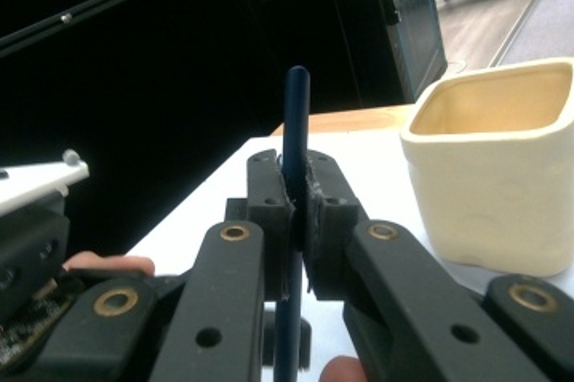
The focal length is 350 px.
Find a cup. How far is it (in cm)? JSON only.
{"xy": [493, 139], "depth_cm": 17.1}
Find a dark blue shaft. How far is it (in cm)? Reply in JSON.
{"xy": [294, 131], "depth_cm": 10.2}
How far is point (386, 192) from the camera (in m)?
0.35
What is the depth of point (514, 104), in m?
0.23
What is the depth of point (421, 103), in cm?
22.9
